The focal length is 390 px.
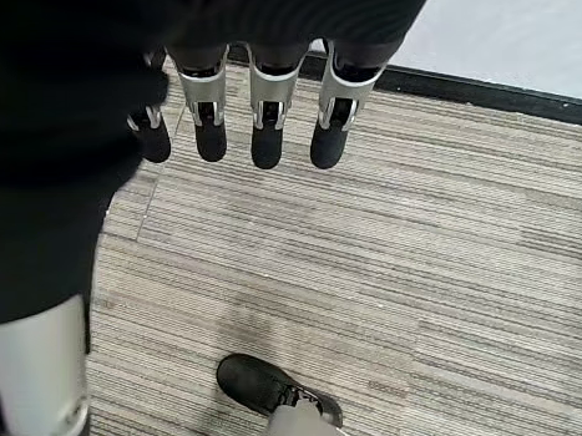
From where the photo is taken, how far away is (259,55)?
0.131 meters

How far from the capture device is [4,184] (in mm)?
52

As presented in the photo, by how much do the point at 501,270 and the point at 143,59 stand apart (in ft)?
2.195

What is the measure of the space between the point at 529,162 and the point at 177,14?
29.18 inches

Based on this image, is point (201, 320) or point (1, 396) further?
point (201, 320)

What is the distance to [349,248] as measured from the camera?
0.638m

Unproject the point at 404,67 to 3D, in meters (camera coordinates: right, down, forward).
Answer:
(0.182, -0.245, 0.705)

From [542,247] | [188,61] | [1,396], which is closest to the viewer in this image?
[1,396]

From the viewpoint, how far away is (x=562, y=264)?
0.638m

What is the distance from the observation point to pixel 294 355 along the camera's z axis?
58.1cm

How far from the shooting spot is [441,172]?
0.682 m

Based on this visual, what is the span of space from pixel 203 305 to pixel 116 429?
0.227 m

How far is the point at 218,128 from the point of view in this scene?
0.178 meters

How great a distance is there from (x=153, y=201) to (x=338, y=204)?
31.6 centimetres

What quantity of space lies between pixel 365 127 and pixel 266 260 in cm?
28.7

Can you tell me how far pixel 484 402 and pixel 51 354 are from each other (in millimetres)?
633

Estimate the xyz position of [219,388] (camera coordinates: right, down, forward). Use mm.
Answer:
(-106, 256, 562)

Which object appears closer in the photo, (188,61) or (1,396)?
(1,396)

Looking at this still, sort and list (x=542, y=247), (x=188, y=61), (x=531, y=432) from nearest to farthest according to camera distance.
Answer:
(x=188, y=61) < (x=531, y=432) < (x=542, y=247)

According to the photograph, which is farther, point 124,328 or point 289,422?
point 124,328

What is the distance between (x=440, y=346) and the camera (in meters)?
0.591

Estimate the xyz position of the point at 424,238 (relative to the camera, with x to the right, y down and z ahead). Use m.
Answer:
(0.204, 0.034, 0.645)

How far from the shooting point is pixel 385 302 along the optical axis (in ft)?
2.002
